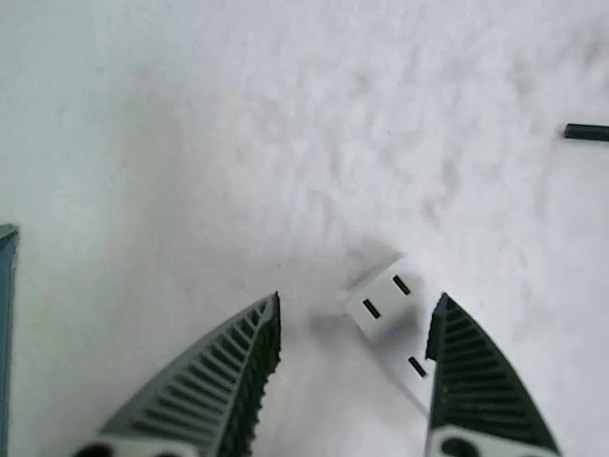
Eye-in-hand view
What distance separates the white socket at (392, 320) from the camera?
Answer: 14.9 centimetres.
How far does the spot at pixel (273, 153) lie from the point of view of this shot?
Answer: 17.6 centimetres.
I'd like the distance from the camera to the spot at pixel (278, 71).
Answer: 18.2 centimetres.
